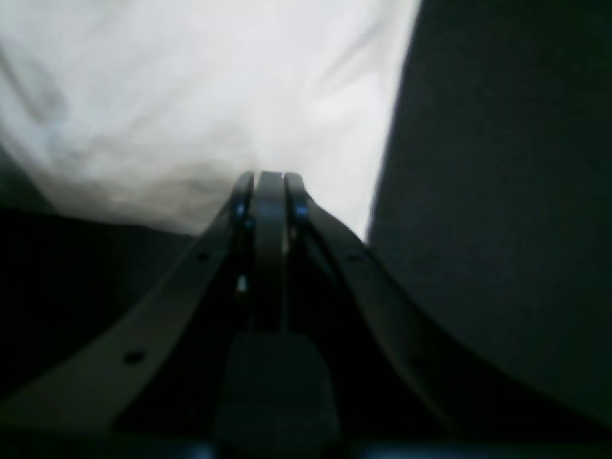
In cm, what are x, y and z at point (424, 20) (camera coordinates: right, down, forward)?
(5.5, -9.7, 17.4)

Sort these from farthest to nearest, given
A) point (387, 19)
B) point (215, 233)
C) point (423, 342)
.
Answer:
point (387, 19) > point (215, 233) > point (423, 342)

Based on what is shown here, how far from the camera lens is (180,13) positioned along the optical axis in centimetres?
17.0

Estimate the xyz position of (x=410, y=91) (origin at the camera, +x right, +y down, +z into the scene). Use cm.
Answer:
(5.0, -6.6, 18.0)

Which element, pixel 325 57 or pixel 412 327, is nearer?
pixel 412 327

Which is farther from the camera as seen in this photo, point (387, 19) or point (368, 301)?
point (387, 19)

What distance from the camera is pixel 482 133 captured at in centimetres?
18.4

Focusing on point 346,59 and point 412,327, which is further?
point 346,59

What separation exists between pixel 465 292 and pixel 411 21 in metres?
0.136

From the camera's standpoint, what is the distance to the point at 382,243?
0.192m

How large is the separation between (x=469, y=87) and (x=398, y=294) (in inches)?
5.74

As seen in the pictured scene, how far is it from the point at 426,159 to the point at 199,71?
0.119 metres

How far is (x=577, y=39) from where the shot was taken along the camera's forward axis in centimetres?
17.7

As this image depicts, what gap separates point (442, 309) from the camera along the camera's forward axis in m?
0.199

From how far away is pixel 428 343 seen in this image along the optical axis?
6.3cm

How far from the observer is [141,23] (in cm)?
16.9

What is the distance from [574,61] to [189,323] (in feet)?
0.684

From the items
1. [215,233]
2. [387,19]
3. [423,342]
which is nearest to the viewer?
[423,342]

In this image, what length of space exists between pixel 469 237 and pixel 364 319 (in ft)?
0.478

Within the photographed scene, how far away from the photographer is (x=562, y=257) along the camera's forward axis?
0.195 meters

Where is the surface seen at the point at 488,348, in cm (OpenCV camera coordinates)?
(9.7, 6.3, 20.3)

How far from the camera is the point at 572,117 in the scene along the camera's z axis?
0.601 feet

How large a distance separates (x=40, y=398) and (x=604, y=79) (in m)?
0.239
